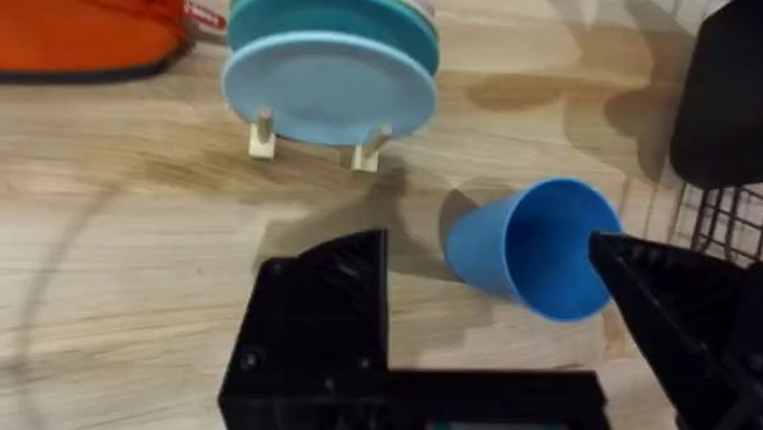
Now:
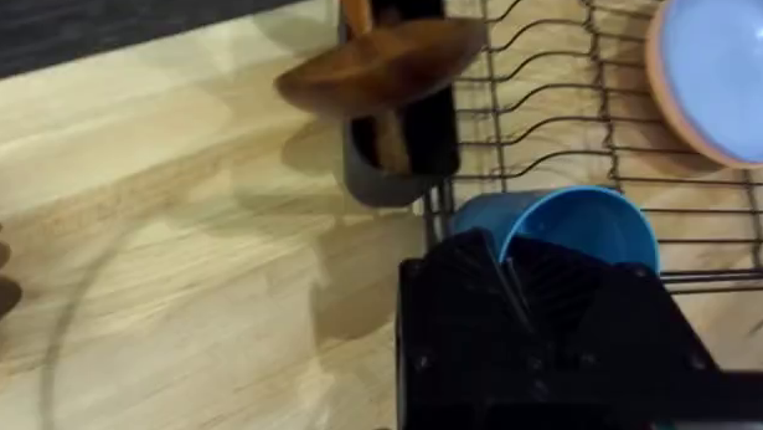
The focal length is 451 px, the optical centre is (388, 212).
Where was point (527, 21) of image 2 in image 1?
out of view
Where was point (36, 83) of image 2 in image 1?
out of view
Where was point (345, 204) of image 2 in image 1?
[637, 169]
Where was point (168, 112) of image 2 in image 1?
[536, 35]
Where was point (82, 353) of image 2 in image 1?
[429, 196]
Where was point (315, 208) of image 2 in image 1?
[615, 161]
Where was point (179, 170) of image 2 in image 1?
[531, 85]
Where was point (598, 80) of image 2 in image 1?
out of view
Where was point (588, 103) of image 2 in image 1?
out of view
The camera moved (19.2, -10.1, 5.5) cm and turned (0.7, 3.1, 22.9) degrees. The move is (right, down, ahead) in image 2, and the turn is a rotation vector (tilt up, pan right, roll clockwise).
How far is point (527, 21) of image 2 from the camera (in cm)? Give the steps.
In image 1: out of view, so can't triangulate
Depth ≈ 41.7 cm
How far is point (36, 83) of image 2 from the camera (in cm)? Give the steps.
In image 1: out of view, so can't triangulate
Depth ≈ 30.2 cm
